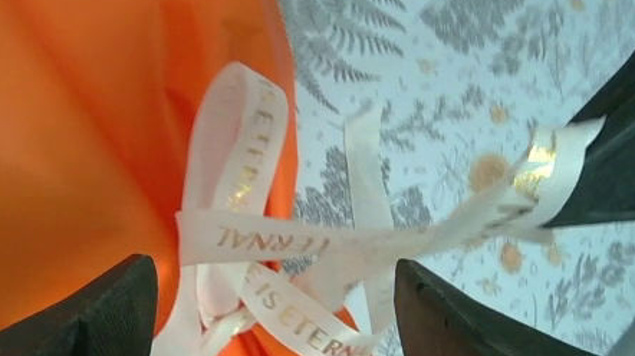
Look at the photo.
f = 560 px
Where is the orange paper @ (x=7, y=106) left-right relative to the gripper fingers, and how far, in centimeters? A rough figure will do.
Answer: 10cm left
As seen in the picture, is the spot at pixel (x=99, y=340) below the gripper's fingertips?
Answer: yes
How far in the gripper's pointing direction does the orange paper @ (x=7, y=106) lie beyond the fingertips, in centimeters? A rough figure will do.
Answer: 8cm
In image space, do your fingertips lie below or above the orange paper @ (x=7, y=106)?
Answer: below
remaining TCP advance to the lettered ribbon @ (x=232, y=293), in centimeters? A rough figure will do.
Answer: 5cm
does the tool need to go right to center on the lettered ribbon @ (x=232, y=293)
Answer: no
